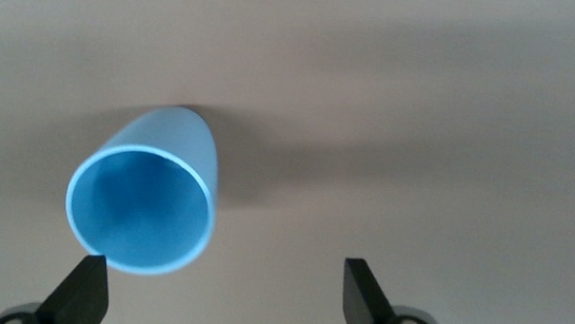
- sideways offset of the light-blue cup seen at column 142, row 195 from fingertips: left 6.7 centimetres
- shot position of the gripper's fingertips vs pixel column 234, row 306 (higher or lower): higher
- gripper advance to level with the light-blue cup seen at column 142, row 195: 11.9 centimetres
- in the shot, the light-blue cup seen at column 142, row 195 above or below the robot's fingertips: above
